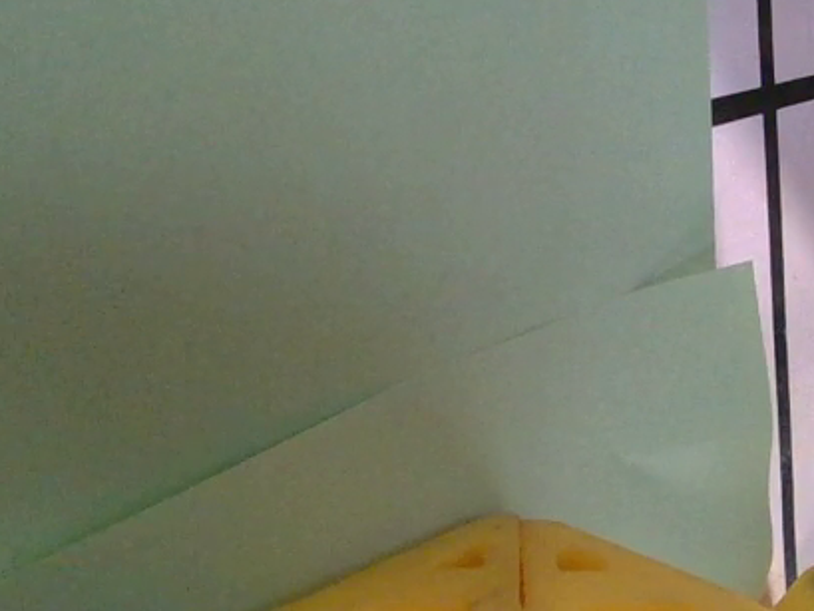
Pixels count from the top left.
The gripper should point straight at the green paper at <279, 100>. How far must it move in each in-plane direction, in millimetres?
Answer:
21 mm to the left; 55 mm up.
